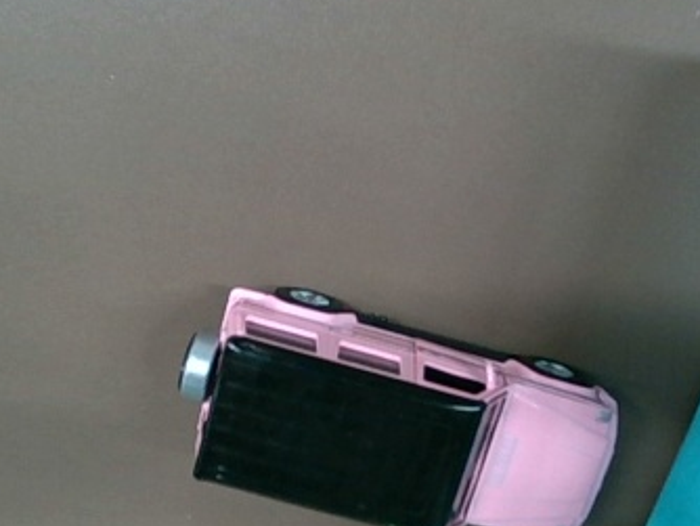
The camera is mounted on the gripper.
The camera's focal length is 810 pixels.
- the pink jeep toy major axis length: 12 centimeters.
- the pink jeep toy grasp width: 6 centimeters.
